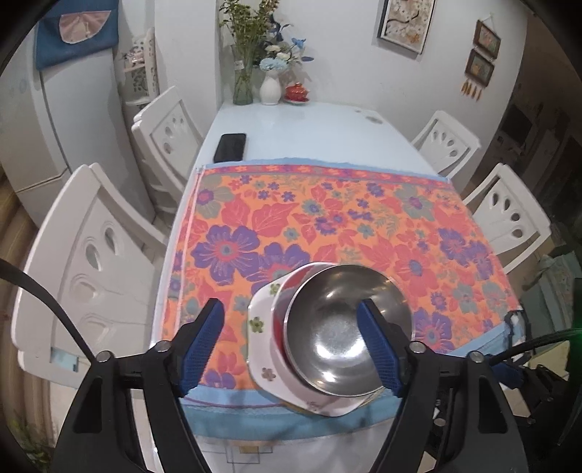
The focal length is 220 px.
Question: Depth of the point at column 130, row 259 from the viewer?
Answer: 35.9 centimeters.

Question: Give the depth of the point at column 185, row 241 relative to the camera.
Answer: 35.4 centimeters.

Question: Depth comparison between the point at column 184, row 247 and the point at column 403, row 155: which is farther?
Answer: The point at column 403, row 155.

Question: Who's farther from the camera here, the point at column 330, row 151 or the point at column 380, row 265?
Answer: The point at column 330, row 151.

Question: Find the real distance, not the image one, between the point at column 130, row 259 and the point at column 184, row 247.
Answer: 13.9 centimeters.

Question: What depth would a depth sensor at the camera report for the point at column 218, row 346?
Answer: 26.2 centimeters.

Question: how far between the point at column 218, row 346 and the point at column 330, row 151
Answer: 57.9 centimeters.

